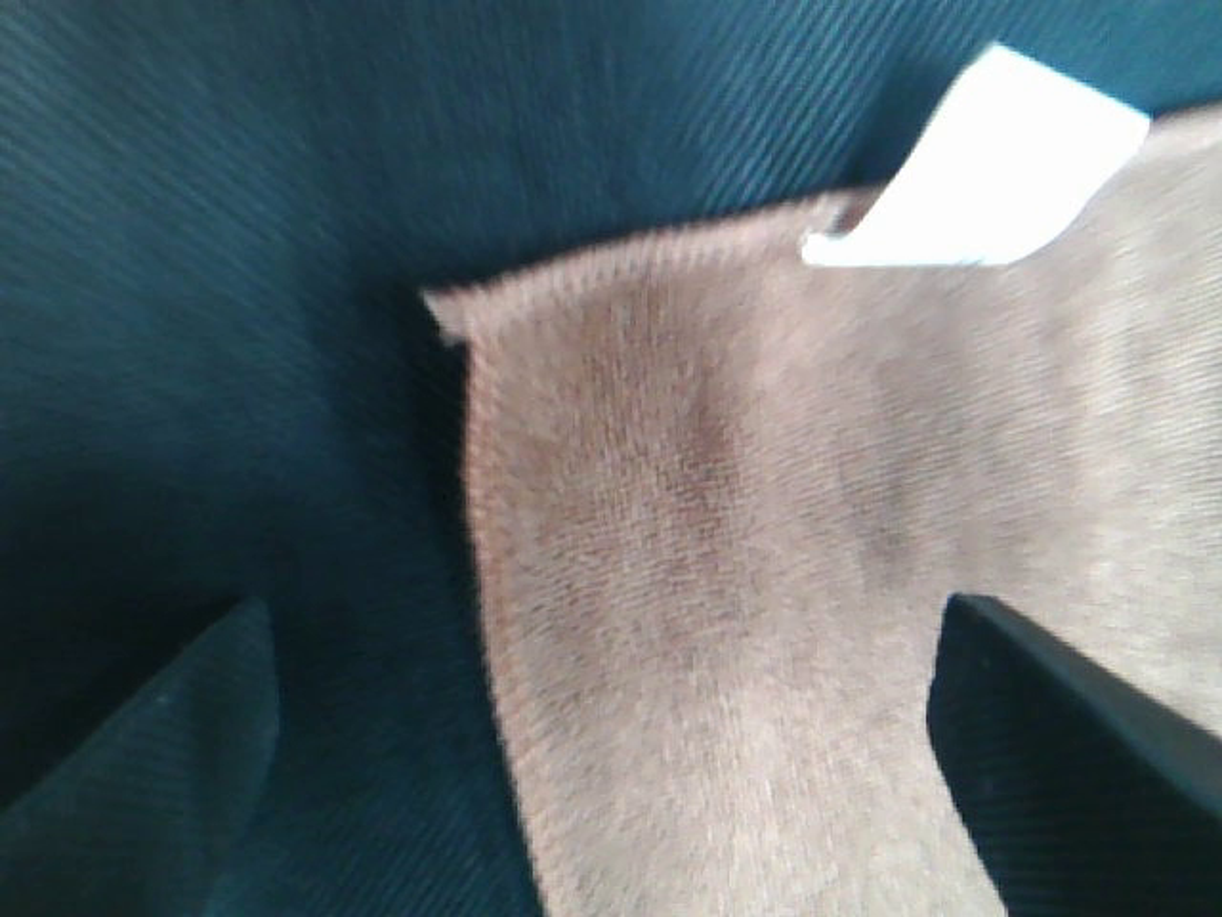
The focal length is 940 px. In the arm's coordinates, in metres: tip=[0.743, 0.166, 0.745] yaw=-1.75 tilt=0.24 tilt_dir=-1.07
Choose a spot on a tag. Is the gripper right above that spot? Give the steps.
Tag: pixel (1020, 144)
Spot straight below the gripper: (585, 614)
Error right in the picture ≈ 0.058 m
Error up in the picture ≈ 0.066 m
Picture right, in the arm's axes = (cos(yaw), sin(yaw)) = (cos(-1.75), sin(-1.75)) = (-0.178, -0.984)
Picture up, in the arm's axes = (-sin(yaw), cos(yaw)) = (0.984, -0.178)
Move = error right × picture right + error up × picture up = 0.058 × (-0.178, -0.984) + 0.066 × (0.984, -0.178) = (0.055, -0.069) m
New position = tip + move = (0.743, 0.166) + (0.055, -0.069) = (0.798, 0.097) m
Distance to move = √(0.055² + (-0.069)²) = 0.088 m
Lined up (within 0.02 m)? 0.088 ≥ 0.02, so no
